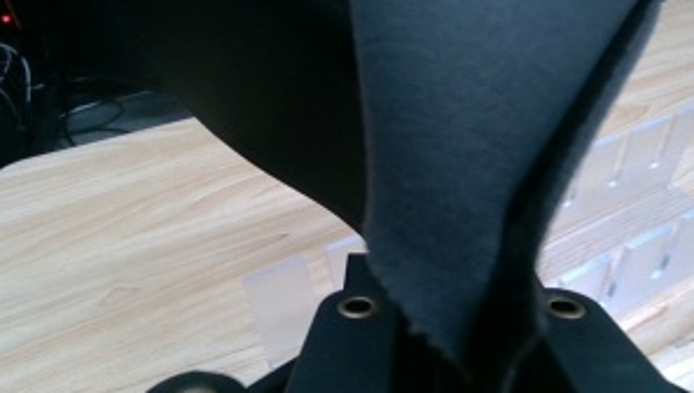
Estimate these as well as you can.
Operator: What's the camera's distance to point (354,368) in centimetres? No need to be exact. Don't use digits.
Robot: six centimetres
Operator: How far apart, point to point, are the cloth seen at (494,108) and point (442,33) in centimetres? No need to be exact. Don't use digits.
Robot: one centimetre
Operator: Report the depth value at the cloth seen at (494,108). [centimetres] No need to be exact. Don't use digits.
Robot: six centimetres
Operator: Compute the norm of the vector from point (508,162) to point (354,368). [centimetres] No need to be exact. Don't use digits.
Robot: three centimetres
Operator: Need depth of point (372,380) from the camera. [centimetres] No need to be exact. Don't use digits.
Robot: six centimetres
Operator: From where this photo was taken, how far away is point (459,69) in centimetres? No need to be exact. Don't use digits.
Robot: six centimetres
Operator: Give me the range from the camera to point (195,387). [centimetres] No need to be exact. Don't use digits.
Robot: six centimetres
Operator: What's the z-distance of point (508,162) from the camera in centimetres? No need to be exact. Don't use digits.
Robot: six centimetres
